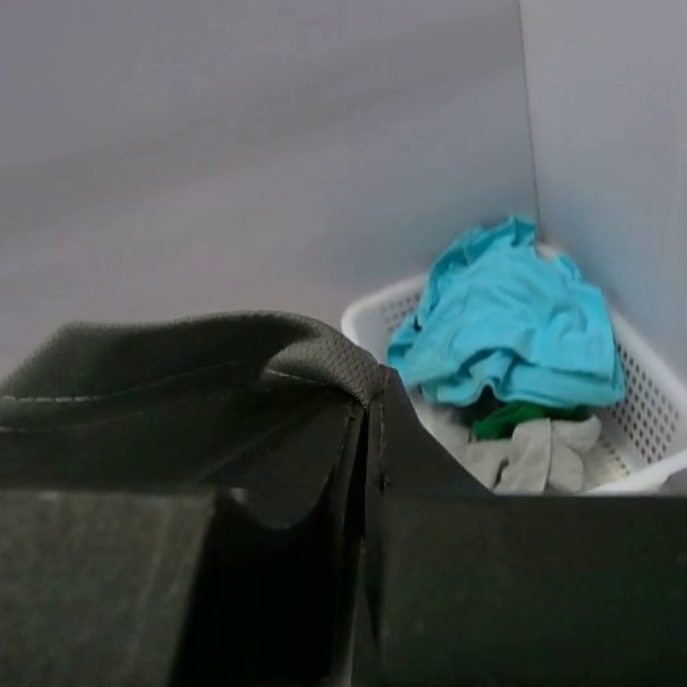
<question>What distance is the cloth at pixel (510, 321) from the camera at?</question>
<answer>~24.2 inches</answer>
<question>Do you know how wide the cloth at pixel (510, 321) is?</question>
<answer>~8.2 inches</answer>
